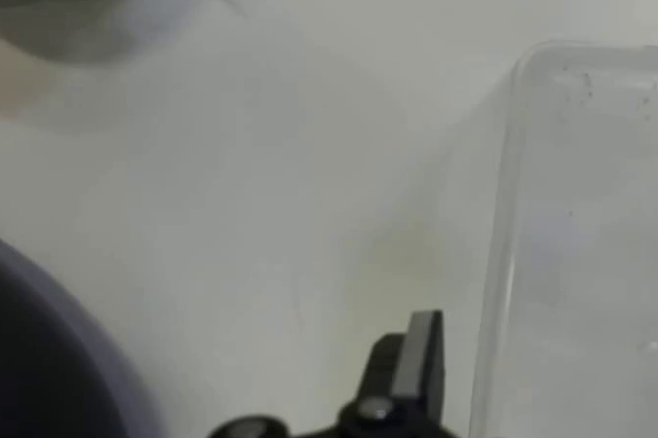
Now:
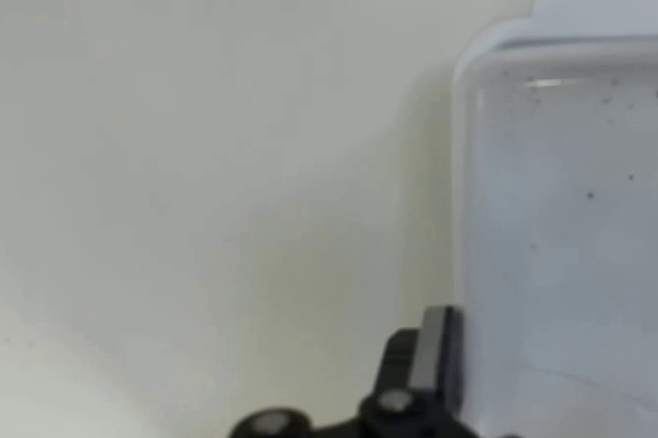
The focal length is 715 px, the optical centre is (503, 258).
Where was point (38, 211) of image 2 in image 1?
[467, 339]
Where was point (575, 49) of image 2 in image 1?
out of view
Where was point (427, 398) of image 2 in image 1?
on the gripper
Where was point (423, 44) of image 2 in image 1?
out of view
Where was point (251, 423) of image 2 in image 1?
on the gripper
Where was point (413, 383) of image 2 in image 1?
on the gripper
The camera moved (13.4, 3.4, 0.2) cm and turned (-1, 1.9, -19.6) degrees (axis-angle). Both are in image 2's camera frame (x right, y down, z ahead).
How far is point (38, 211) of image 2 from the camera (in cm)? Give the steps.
In image 1: (467, 339)
Lens distortion: small
Corrected for the turn = (467, 339) rotated by (1, -1.9, 19.6) degrees = (421, 306)
Shift in x = 421 - 38 = 383 px
Pixels from centre = 421 - 503 = -82 px
Depth = (focal length × move right - pixels from centre × move ahead) / shift = (715 × 13.4 - (-82) × 0.2) / 383 = (9581 - (-16.4)) / 383 = 9597.4 / 383 = 25.1 cm
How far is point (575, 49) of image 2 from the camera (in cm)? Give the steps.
In image 1: out of view, so can't triangulate
Depth ≈ 20.9 cm
